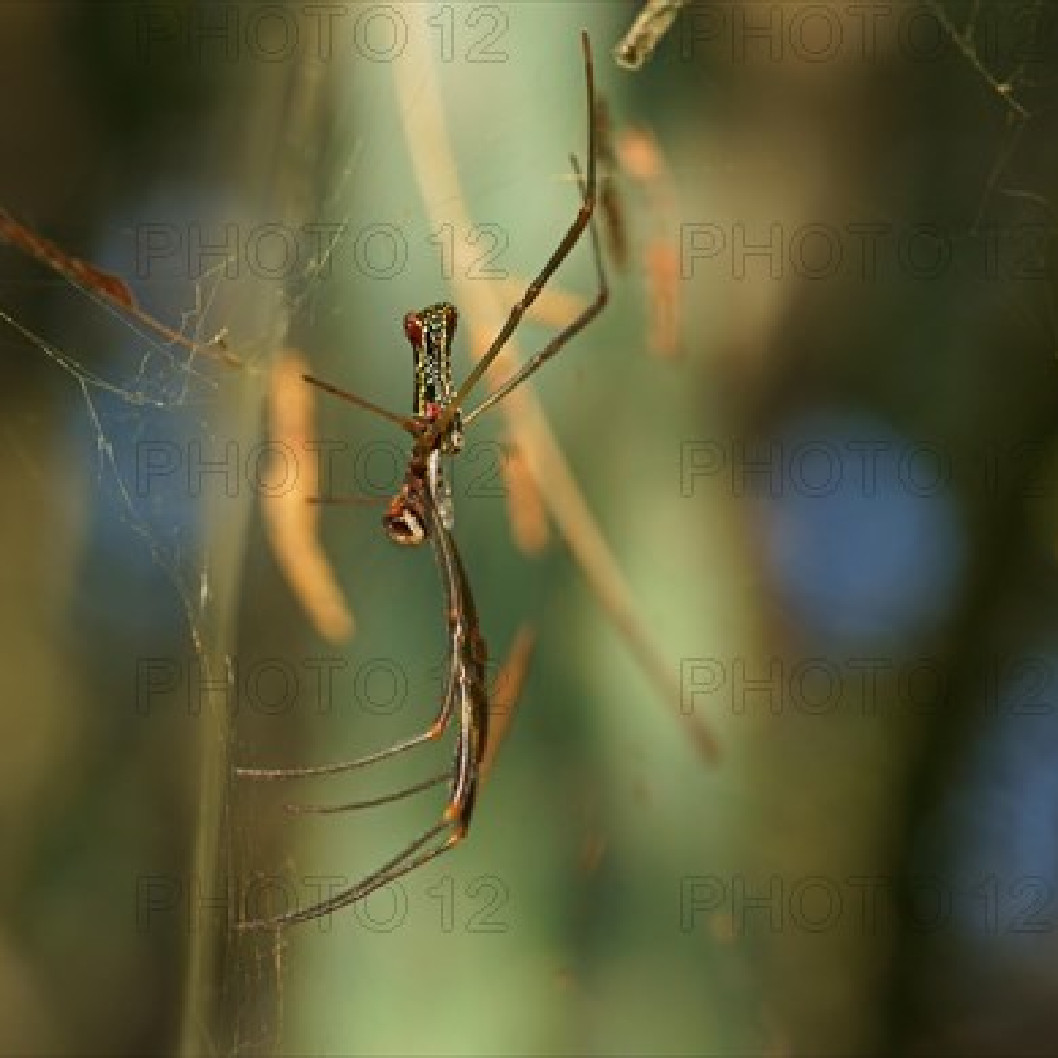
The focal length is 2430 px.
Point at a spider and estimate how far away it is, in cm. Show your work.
Pixel: (433, 523)
Edges: (360, 898), (588, 42)
Size in pixels = sqrt((588 - 360)**2 + (898 - 42)**2) = 886 px
Physical size ~ 9.7 cm
Depth = focal length * physical size / size in pixels = 2430 * 9.7 / 886 = 26.6 cm
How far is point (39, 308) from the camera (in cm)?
31.7
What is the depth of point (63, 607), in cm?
36.6
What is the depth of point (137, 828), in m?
0.358
